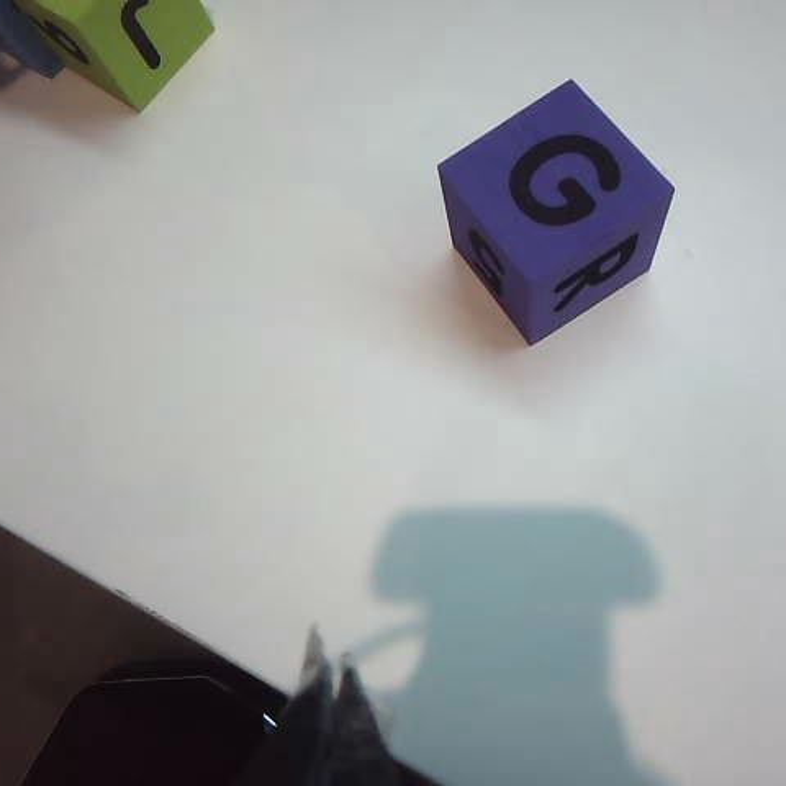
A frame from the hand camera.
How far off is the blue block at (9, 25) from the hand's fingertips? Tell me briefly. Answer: About 31.9 centimeters from the blue block at (9, 25).
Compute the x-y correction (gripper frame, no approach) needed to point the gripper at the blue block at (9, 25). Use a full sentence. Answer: Move the gripper 15.8 centimeters to the left and 5.0 centimeters up.
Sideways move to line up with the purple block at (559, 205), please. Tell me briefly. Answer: From here, 5.1 centimeters to the right.
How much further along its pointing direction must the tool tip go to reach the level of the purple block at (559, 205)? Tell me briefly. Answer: 15.2 centimeters.
